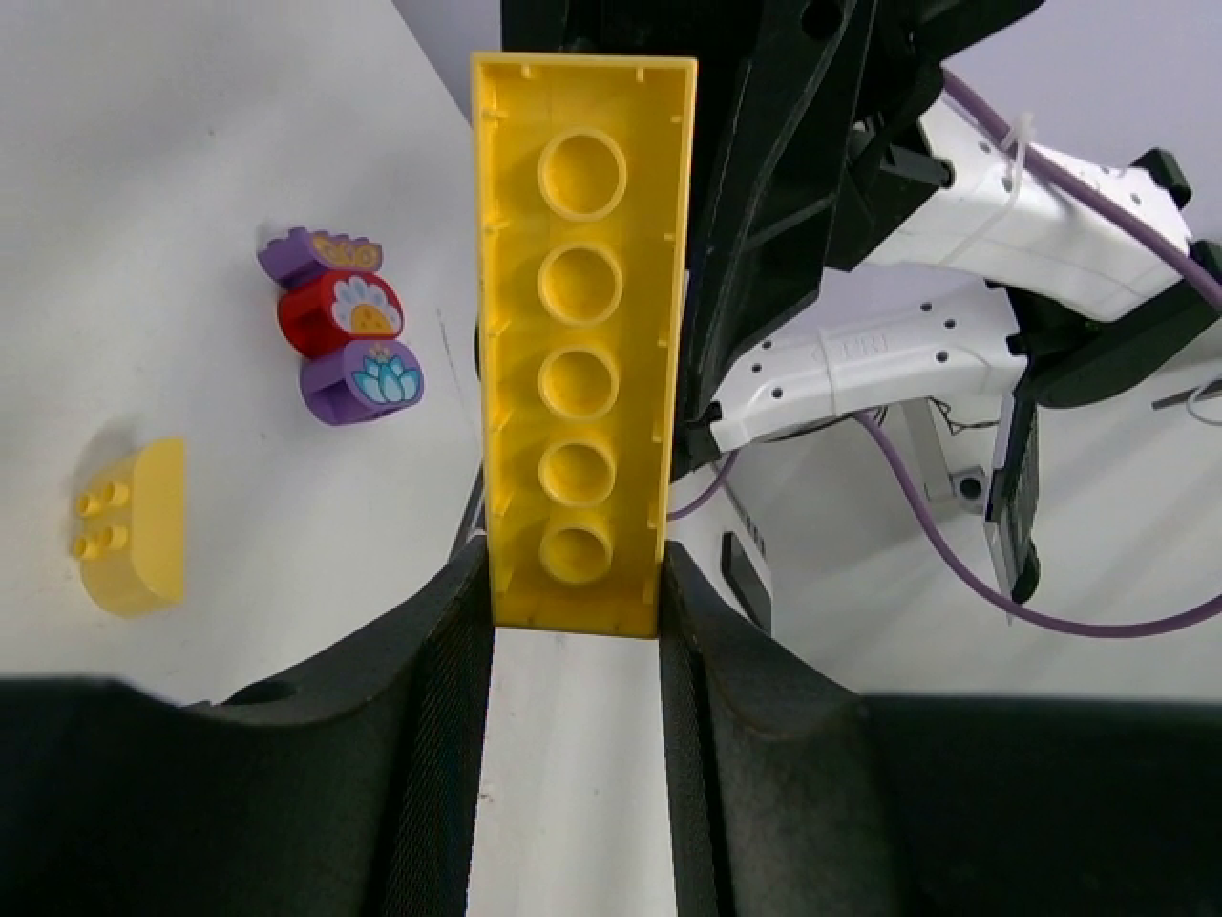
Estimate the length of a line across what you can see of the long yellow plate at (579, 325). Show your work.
Real span ≈ 3.1 cm
Edges: (480, 342), (677, 348)
Span in the image = √((677 − 480)² + (348 − 342)²) = 197 px
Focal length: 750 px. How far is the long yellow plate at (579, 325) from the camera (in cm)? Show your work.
Distance = focal length × real span / span in the image = 750 × 3.1 / 197 = 11.8 cm
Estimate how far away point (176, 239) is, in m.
0.343
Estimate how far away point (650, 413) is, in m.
0.125
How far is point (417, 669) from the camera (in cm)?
8.4
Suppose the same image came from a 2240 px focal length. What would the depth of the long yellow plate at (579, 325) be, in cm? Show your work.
Distance = focal length × real span / span in the image = 2240 × 3.1 / 197 = 35.2 cm
